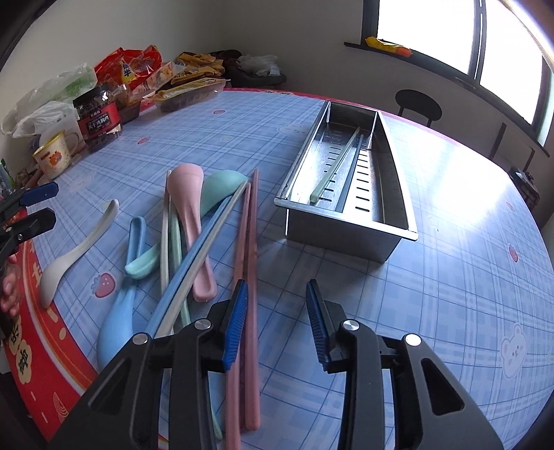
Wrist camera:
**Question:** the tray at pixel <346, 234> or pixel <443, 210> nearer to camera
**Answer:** tray at pixel <346, 234>

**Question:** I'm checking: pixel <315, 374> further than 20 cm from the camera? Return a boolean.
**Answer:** False

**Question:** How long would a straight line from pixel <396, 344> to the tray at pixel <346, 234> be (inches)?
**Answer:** 3

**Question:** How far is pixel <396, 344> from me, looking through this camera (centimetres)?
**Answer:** 6

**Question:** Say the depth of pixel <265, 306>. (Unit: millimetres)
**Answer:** 130

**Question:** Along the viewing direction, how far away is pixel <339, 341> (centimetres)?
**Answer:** 7

